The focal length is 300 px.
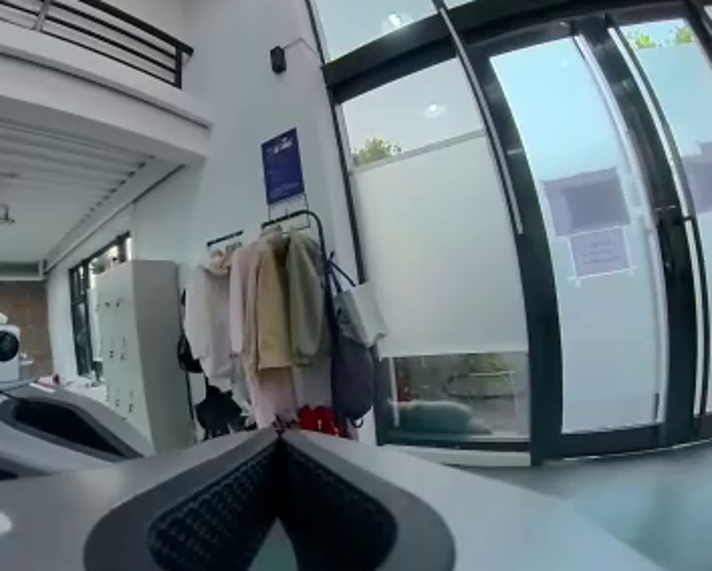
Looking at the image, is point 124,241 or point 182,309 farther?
point 124,241

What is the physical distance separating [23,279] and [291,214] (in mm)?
5742

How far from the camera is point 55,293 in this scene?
3907 mm

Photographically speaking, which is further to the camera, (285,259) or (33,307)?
(33,307)

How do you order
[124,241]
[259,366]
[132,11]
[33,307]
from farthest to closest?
[33,307], [124,241], [132,11], [259,366]

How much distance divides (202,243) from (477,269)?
6.058 feet

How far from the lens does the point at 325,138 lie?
5.681ft

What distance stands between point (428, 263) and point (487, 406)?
850mm

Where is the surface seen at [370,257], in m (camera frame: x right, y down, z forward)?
(0.088, -0.170, 1.890)

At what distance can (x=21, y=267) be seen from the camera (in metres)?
3.473

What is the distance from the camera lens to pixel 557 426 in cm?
144.9

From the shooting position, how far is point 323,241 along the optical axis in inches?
59.61

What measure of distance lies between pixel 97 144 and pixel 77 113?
2.797 feet

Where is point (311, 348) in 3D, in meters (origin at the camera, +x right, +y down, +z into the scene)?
(-0.176, 0.257, 1.242)

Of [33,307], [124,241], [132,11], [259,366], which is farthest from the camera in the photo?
[33,307]

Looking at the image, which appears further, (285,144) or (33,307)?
(33,307)

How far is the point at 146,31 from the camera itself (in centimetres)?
171.7

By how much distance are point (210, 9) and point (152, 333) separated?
3.040 metres

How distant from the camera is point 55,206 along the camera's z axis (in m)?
2.507

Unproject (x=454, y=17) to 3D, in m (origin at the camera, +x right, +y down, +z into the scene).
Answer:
(0.676, -1.581, 1.527)

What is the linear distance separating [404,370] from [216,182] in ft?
5.963

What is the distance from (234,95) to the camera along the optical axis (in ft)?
6.393

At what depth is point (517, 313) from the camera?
61.66 inches
